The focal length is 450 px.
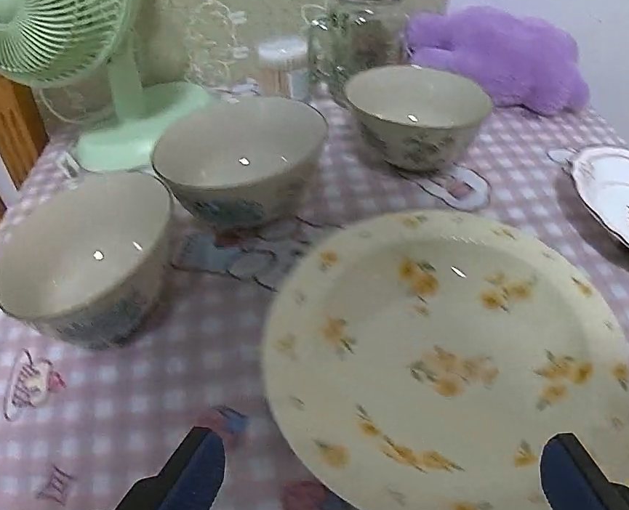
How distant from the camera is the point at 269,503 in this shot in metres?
0.198

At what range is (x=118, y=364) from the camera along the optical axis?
0.262 meters

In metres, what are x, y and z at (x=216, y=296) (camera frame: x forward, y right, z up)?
(0.296, -0.066, -0.027)

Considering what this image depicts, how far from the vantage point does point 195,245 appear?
13.09 inches

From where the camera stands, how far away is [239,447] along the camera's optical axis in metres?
0.220

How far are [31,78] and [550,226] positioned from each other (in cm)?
47.4

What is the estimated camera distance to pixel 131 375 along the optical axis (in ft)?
0.838

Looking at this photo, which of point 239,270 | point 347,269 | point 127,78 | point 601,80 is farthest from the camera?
point 601,80

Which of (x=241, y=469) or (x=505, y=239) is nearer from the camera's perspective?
(x=241, y=469)

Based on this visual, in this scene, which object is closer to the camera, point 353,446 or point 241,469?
point 353,446

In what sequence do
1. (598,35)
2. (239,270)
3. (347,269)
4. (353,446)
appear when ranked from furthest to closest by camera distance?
(598,35), (239,270), (347,269), (353,446)

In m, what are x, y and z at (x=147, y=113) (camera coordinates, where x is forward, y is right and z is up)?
(0.458, -0.189, 0.160)

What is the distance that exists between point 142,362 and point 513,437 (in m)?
0.223

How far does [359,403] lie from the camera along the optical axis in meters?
0.220

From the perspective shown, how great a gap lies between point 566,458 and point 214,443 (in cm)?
8.5

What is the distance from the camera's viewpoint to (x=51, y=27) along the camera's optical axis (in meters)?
0.274

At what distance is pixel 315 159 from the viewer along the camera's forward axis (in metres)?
0.295

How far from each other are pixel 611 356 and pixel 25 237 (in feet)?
1.223

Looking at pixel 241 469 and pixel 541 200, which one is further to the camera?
pixel 541 200

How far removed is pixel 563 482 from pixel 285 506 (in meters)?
0.155

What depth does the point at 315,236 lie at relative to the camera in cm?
33.0

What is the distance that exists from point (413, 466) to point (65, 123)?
23.51 inches

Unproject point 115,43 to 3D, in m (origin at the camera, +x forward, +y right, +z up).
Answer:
(0.316, -0.169, 0.178)
